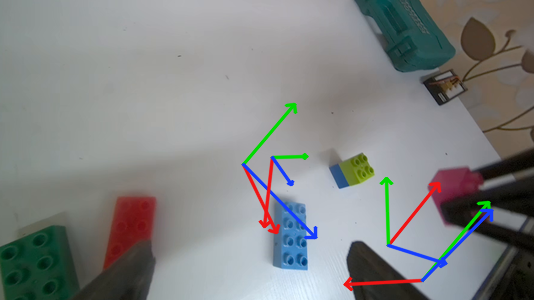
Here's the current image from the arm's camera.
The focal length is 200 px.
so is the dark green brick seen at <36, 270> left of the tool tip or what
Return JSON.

{"result": true}

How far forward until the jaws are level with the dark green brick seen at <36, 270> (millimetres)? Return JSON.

{"result_mm": 26}

